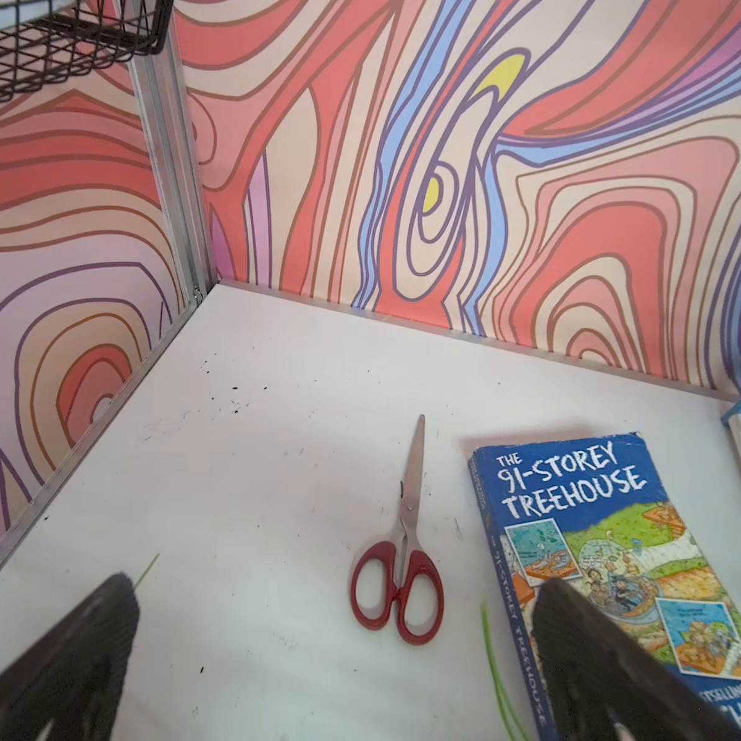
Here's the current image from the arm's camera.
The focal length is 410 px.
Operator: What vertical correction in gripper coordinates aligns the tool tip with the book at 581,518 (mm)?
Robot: 140 millimeters down
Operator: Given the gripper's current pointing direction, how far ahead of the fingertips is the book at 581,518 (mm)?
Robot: ~158 millimeters
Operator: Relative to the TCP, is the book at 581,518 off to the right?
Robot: Yep
